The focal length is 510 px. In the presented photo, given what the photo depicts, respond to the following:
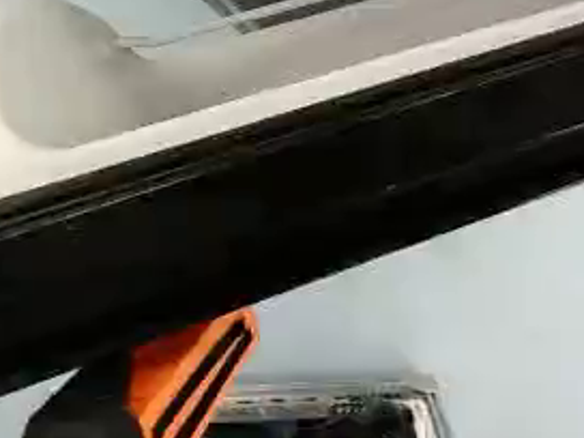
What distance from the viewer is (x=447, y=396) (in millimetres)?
953

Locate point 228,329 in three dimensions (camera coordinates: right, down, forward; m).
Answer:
(-0.018, 0.035, 0.179)

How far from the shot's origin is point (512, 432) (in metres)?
0.953

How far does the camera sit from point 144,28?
2.952 feet

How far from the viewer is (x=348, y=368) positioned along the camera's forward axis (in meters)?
0.961

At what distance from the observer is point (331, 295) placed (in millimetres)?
945

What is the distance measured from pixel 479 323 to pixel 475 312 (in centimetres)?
2.3

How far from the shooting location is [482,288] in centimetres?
91.0

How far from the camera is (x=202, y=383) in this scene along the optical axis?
0.548ft

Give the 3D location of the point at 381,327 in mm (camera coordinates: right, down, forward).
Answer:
(160, 196, 942)

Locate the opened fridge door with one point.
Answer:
(391, 147)

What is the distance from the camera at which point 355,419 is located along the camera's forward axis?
88.0cm
